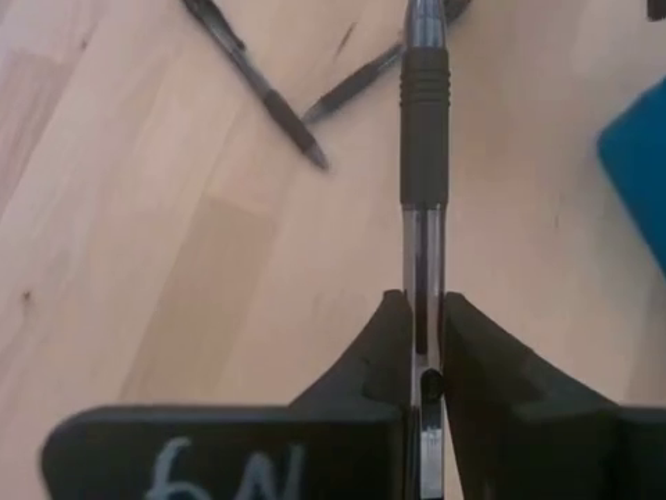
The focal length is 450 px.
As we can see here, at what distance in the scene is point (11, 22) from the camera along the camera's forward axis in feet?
0.887

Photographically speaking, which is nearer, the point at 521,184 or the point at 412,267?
the point at 412,267

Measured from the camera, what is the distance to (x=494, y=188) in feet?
0.898

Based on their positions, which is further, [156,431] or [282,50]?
[282,50]

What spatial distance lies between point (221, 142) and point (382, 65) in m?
0.108

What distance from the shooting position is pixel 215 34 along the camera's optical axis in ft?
0.896

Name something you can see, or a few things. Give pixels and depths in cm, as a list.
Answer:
- black rubber grip (423,127): 9.3 cm

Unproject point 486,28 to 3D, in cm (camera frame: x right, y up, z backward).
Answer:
(10.1, 14.6, -28.6)

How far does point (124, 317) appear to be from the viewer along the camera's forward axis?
0.253 meters

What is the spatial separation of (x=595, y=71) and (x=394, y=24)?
0.460 feet

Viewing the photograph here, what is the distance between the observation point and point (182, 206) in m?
0.262

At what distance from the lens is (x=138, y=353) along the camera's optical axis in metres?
0.252

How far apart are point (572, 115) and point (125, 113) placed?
277mm

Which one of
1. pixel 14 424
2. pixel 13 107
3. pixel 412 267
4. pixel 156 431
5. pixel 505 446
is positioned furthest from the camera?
pixel 13 107

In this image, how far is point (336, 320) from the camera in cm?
25.9

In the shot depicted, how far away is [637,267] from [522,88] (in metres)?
0.138

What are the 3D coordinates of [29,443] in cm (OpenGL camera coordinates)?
(-15.4, -9.9, -24.3)

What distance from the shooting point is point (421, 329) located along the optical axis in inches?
3.75
